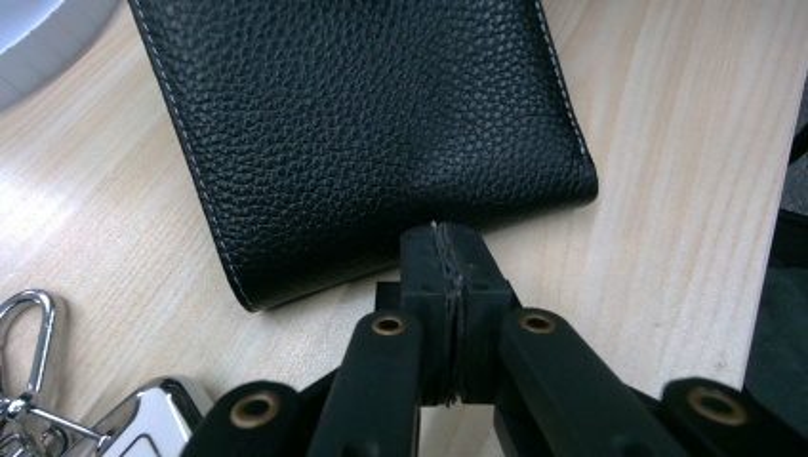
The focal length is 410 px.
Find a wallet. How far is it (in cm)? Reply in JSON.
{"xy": [372, 113], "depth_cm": 9.4}
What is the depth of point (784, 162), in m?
0.122
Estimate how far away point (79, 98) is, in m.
0.154
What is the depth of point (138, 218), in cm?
12.9
